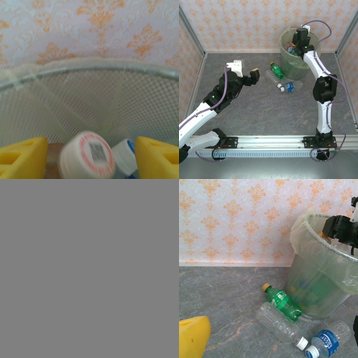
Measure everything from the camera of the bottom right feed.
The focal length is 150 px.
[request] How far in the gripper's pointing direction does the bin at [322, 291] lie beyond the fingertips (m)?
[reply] About 0.272 m, forward only.
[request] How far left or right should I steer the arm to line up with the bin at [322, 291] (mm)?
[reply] Roughly 114 mm to the right for the bin at [322, 291].
